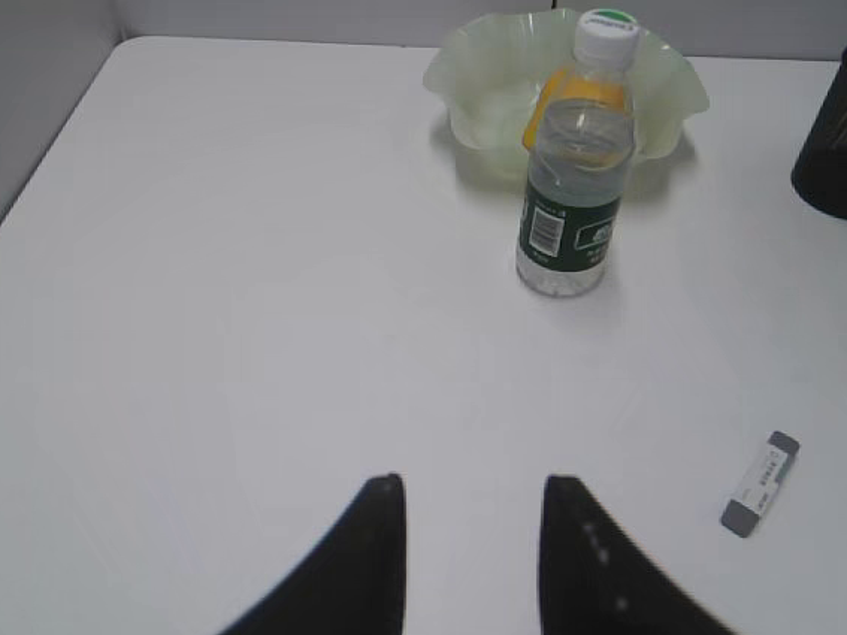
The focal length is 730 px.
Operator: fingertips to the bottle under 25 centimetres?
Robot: No.
